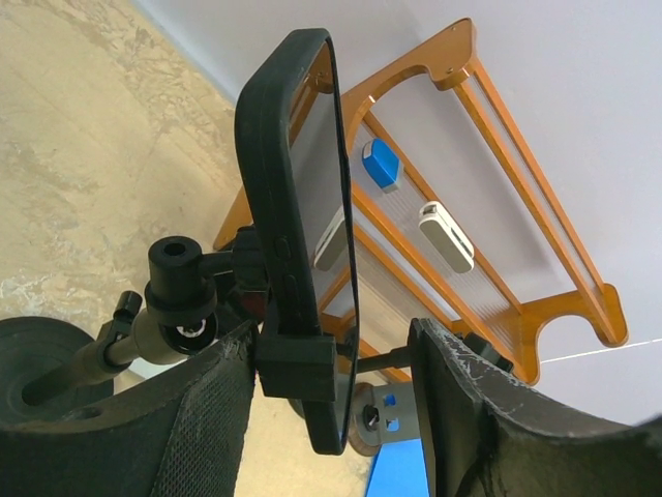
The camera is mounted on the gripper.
Operator: Depth-wise, point (611, 370) or point (495, 326): which comes first?
Robot: Point (495, 326) sits closer.
Operator: Straight-line distance, point (366, 281) to point (122, 417)?
Robot: Looks like 62.8 centimeters.
Operator: Roughly how far is point (636, 158) from point (495, 326) in the actual scene?
Robot: It comes to 30.2 centimeters.
Operator: Distance of point (122, 417) from the lens?
Robot: About 7.3 centimeters.
Operator: Identify the one closer to the camera: point (636, 158) or point (244, 382).
Robot: The nearer one is point (244, 382).
Operator: Depth to point (614, 320), please.
Robot: Looks like 61.6 centimeters.
